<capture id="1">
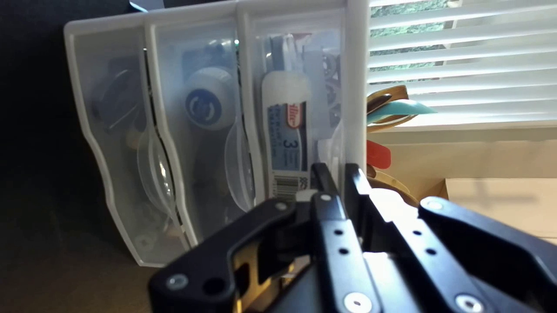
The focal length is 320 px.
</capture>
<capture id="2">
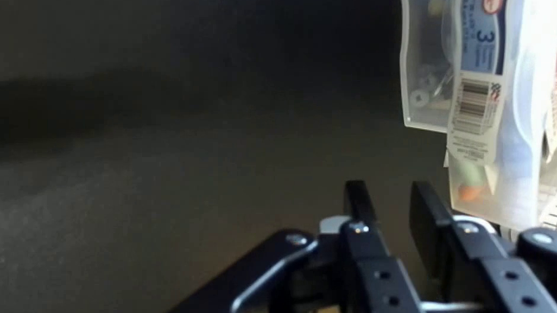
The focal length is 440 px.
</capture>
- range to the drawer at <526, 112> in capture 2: 17.6 cm
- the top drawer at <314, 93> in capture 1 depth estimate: 16.2 cm
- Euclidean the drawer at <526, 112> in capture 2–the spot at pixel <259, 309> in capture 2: 14.2 cm
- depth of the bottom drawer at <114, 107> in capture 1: 20.4 cm
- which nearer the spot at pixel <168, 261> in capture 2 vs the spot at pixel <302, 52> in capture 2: the spot at pixel <168, 261> in capture 2
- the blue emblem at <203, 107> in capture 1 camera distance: 18.2 cm
